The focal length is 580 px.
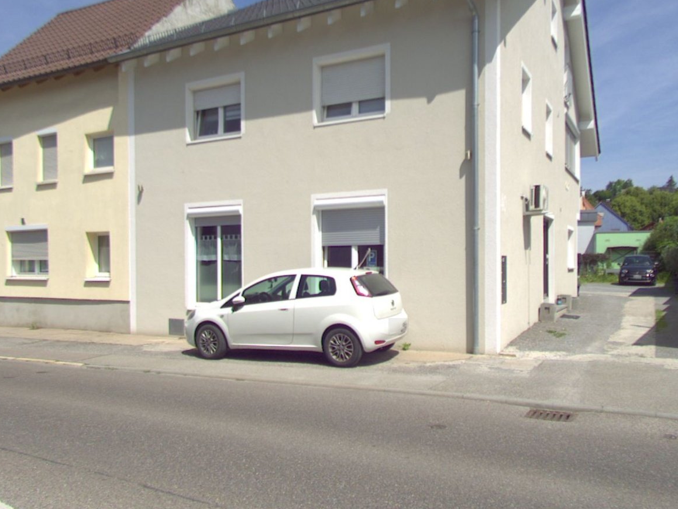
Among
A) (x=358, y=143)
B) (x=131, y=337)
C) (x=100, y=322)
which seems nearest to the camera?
(x=358, y=143)

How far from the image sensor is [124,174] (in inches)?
540

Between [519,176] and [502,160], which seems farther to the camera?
[519,176]

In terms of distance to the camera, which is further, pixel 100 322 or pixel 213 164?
pixel 100 322

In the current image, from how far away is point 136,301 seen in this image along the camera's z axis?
1349 cm

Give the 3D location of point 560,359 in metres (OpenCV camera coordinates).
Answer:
(3.30, 1.53, 8.65)

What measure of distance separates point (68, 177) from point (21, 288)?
132 inches

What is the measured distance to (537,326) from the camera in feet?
38.6

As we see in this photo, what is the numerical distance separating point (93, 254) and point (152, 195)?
2612 millimetres

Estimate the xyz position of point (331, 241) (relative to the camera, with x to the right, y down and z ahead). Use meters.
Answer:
(-0.15, -0.25, 11.15)

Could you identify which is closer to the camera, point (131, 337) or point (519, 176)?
point (519, 176)

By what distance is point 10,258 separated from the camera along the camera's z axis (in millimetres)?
16000

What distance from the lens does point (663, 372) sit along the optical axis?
7.57m

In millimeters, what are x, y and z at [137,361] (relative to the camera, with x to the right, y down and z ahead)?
(-3421, 1754, 9890)

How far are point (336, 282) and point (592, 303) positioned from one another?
1003 cm

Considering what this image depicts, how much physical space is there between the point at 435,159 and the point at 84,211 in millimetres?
8979

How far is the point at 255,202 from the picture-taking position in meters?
11.9

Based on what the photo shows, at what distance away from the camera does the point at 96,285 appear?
14.1m

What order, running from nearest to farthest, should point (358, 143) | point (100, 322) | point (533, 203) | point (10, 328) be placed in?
1. point (358, 143)
2. point (533, 203)
3. point (100, 322)
4. point (10, 328)

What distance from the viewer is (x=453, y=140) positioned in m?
9.89

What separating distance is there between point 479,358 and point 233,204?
235 inches

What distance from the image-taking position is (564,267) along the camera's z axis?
16501 mm

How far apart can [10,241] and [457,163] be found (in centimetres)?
1262
